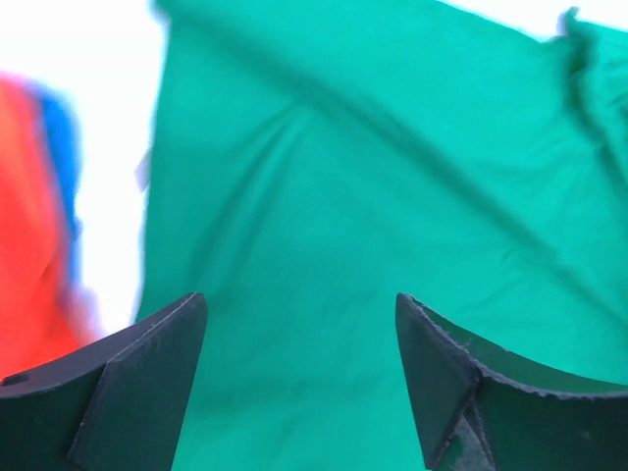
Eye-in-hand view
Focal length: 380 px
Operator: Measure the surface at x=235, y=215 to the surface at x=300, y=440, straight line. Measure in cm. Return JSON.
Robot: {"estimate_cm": 15.1}
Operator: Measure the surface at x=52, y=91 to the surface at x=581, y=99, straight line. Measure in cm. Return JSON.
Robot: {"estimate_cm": 39.6}
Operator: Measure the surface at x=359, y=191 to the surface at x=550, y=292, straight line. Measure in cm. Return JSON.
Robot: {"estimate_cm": 19.7}
